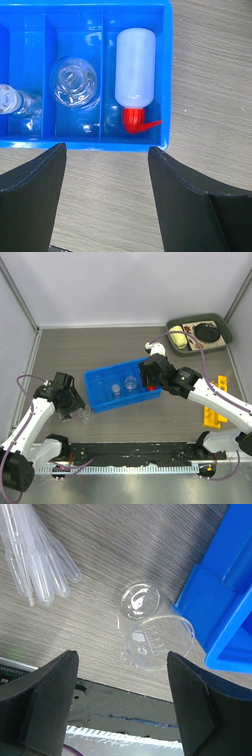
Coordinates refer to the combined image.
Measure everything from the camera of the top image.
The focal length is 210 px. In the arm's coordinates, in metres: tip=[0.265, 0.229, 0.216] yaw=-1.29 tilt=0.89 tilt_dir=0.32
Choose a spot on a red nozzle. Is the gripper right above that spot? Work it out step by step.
Red nozzle: pixel (134, 120)
Going straight down, the gripper lands at: (113, 141)
Gap right in the image: about 0.029 m
Gap up in the image: about 0.029 m
Image right, in the arm's axes = (cos(yaw), sin(yaw)) = (cos(-1.29), sin(-1.29)) = (0.277, -0.961)
Image up, in the arm's axes = (-sin(yaw), cos(yaw)) = (0.961, 0.277)
Move = gap right * image right + gap up * image up = 0.029 * (0.277, -0.961) + 0.029 * (0.961, 0.277) = (0.036, -0.020) m
Goal = tip + move = (0.265, 0.229) + (0.036, -0.020) = (0.301, 0.209) m
Length of the move = sqrt(0.036^2 + (-0.020)^2) = 0.041 m
Lined up (within 0.02 m)? 0.041 >= 0.02, so no
